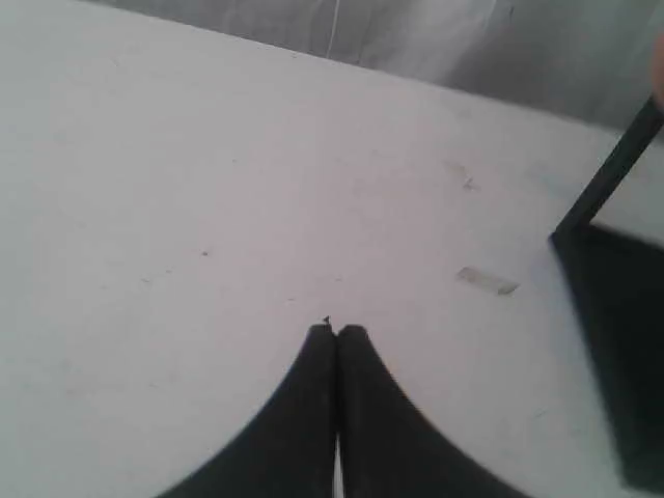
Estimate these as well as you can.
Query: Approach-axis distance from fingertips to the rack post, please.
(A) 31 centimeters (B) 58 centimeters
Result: A
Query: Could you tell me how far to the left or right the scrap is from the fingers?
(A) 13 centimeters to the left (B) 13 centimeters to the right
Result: B
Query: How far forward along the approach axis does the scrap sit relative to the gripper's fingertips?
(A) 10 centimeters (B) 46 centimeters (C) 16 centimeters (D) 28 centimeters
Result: D
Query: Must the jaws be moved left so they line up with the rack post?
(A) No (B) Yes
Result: A
